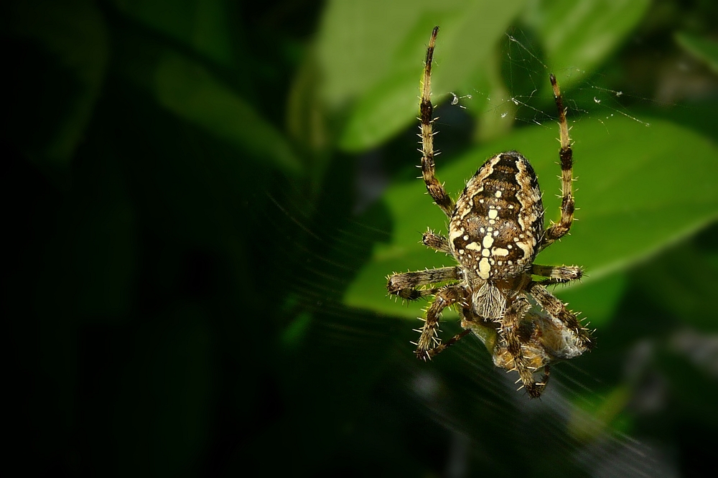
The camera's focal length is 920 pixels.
Guess the length of the cross spider at column 499, row 259. A rough figure will do.

I'd say 3 centimetres.

Give the depth of the cross spider at column 499, row 259 relative to the camera. A rough figure will do.

It's 8 centimetres away.

